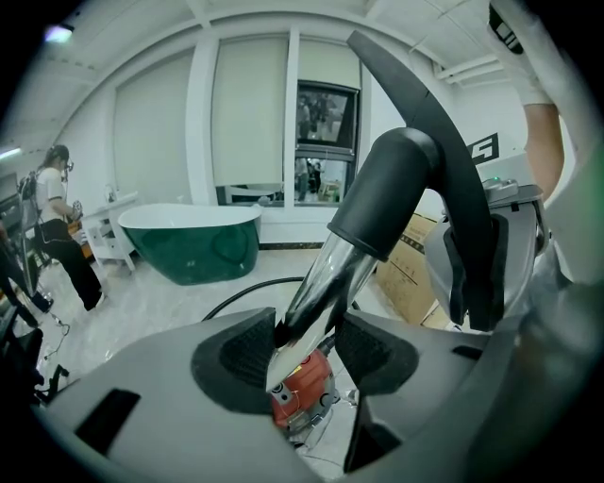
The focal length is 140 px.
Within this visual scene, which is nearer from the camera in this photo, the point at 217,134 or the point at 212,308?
the point at 212,308

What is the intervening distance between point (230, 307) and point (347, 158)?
6.166 ft

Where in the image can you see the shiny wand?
[321,278]

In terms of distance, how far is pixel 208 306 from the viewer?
0.855 metres

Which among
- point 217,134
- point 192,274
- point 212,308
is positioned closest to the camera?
point 212,308

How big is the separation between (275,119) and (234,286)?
5.357 ft

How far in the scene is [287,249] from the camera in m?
1.626

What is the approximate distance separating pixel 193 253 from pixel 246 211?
0.587 meters

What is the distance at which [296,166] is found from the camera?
1.525 meters

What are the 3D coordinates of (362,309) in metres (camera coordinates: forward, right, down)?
(0.907, 0.413, 0.509)

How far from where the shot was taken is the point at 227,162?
1314 mm

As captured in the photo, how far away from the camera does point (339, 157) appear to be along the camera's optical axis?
4.954 feet

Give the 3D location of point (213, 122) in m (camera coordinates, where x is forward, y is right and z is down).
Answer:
(1.092, -0.949, -1.218)

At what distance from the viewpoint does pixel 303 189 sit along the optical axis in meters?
1.680

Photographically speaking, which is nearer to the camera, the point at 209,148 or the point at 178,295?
the point at 178,295

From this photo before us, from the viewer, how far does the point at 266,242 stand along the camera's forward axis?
61.39 inches

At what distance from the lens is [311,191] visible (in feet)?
5.632

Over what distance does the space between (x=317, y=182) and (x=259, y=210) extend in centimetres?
84.3
